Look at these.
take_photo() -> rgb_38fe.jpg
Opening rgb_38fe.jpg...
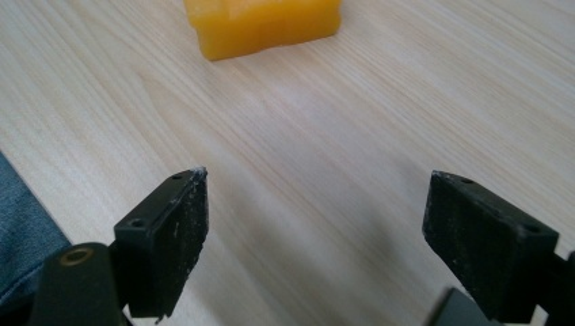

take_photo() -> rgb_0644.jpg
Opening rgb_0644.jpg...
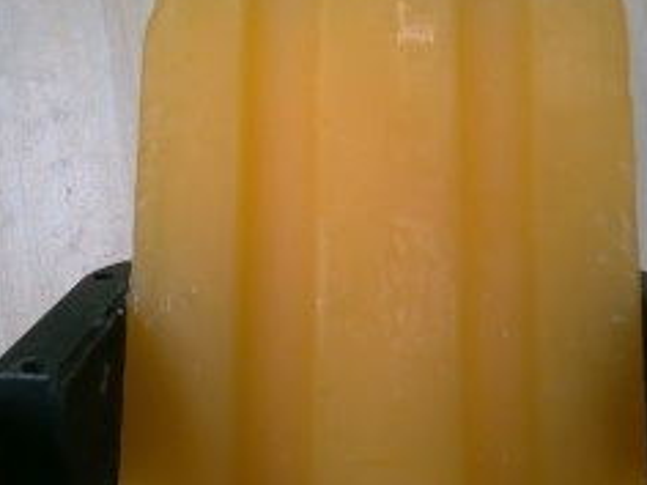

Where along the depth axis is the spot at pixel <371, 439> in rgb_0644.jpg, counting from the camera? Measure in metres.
0.073 meters.

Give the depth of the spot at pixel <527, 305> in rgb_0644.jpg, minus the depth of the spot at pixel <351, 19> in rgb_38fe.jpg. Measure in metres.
-0.081 meters.

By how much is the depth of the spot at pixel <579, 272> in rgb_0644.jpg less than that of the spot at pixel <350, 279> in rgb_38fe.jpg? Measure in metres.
0.040 meters.

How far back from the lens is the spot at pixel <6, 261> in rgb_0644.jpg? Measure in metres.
0.166 meters.

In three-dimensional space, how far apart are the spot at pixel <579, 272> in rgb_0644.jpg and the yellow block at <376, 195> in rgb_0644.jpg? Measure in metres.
0.028 meters.

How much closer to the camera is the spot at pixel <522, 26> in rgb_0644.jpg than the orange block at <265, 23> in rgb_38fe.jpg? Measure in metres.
0.050 meters.

